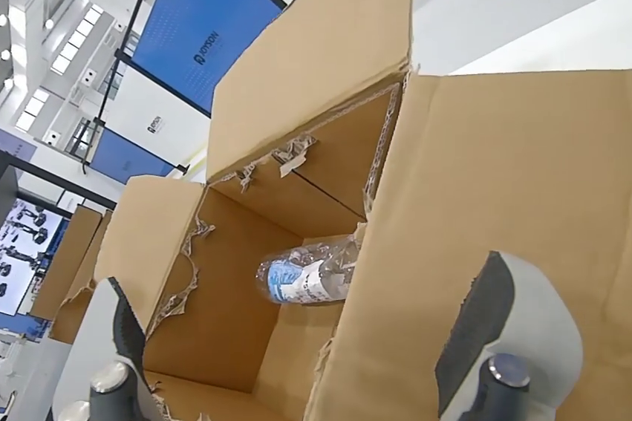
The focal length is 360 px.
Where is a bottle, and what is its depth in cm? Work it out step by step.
Position in the image: (303, 274)
Endpoints: (304, 246), (317, 303)
Size in pixels = sqrt((317 - 304)**2 + (303 - 246)**2) = 58 px
Physical size ~ 6.6 cm
Depth = focal length * physical size / size in pixels = 360 * 6.6 / 58 = 41.0 cm
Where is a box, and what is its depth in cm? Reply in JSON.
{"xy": [580, 174], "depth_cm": 15.9}
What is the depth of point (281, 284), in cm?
41.6
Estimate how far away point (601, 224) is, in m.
0.151
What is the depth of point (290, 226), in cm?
50.1
